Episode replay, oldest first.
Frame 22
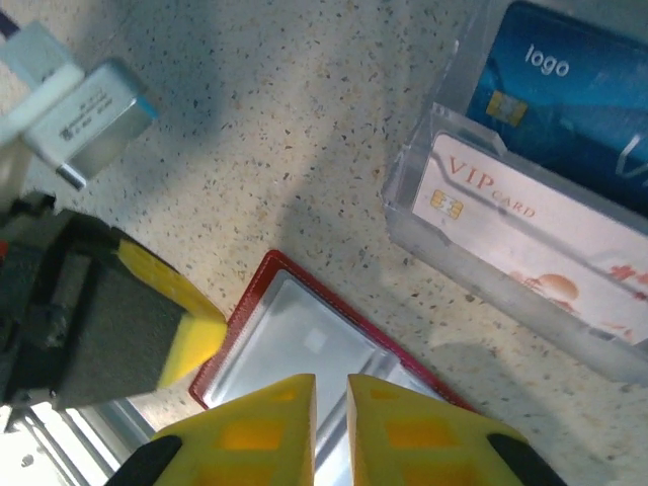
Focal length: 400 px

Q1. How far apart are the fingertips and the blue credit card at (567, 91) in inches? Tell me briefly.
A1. approx 4.0 inches

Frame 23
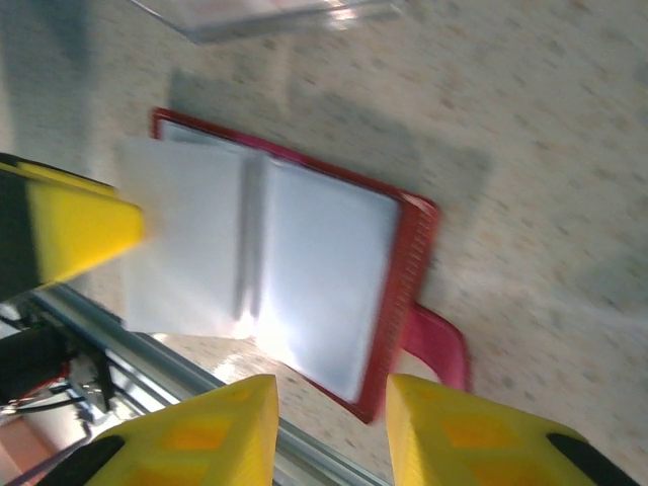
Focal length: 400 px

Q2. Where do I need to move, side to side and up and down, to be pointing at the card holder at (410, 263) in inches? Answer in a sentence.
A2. The move is 1.1 inches right and 0.2 inches up.

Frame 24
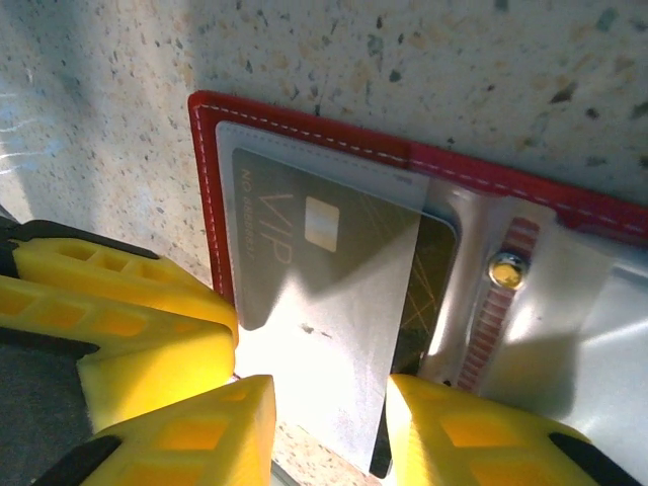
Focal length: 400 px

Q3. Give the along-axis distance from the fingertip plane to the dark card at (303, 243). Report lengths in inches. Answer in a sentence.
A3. I'd say 0.6 inches.

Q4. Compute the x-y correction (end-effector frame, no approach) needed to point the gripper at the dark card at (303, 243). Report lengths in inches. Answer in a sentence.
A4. Shift it 0.3 inches left and 1.2 inches up.

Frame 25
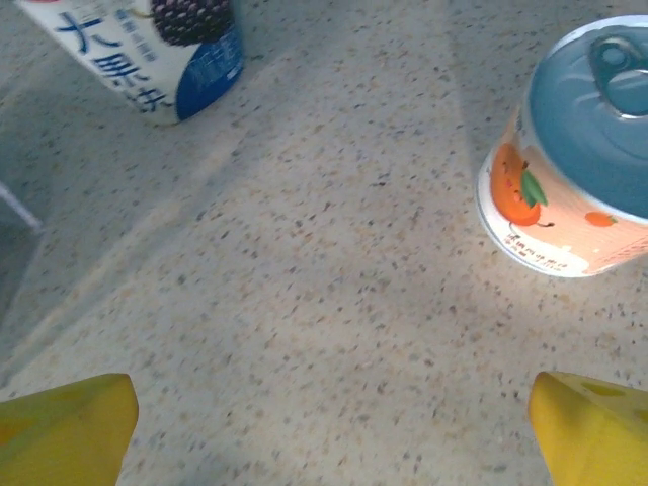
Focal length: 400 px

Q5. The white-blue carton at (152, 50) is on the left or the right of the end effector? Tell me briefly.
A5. Left, that's it.

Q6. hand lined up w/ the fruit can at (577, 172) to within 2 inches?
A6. no

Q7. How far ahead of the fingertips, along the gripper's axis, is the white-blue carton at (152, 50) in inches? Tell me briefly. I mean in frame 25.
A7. Around 4.3 inches forward.

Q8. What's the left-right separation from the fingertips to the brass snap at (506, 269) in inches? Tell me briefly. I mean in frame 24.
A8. 1.1 inches right or so.

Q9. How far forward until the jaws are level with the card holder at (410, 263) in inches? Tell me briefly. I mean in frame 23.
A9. Around 2.2 inches to go.

